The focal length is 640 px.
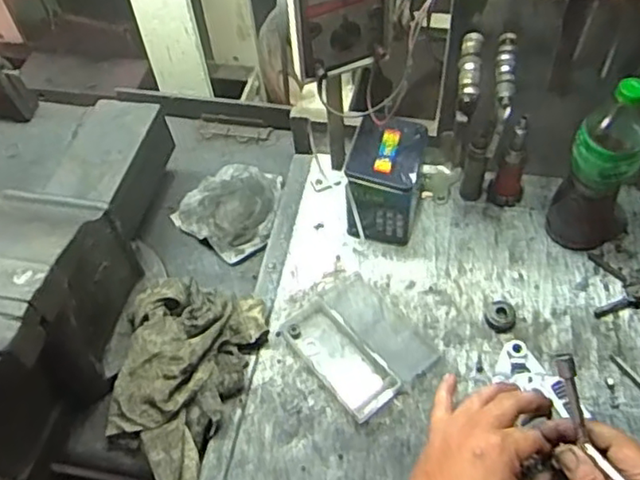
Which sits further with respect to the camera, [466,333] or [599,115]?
[466,333]

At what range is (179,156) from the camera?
1.098 m

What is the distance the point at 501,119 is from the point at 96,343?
57.4 centimetres

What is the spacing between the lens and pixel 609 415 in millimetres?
765

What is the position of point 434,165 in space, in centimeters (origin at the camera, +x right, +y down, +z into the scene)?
(18.0, -11.8, 100.0)

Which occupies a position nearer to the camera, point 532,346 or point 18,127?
point 532,346

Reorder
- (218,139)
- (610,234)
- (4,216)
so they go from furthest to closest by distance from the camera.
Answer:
(218,139), (610,234), (4,216)

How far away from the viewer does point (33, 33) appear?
2.559m

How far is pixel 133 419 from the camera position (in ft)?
2.545

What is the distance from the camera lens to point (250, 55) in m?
1.570

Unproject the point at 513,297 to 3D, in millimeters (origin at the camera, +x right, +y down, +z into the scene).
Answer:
(260, 76, 864)

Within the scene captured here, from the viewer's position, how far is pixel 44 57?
5.240 feet

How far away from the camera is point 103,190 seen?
85.1 centimetres

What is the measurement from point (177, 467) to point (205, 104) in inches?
25.17

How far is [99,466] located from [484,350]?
1.661 feet

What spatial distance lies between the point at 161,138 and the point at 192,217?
135mm

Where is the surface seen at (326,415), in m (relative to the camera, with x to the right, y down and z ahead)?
(0.008, 0.211, 0.785)

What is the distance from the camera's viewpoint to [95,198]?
2.719ft

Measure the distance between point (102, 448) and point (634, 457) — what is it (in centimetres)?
60.4

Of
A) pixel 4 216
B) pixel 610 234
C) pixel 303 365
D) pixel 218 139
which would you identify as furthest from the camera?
pixel 218 139

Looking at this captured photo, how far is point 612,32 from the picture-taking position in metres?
0.726

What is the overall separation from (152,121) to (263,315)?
345mm

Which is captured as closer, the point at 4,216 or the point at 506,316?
the point at 4,216
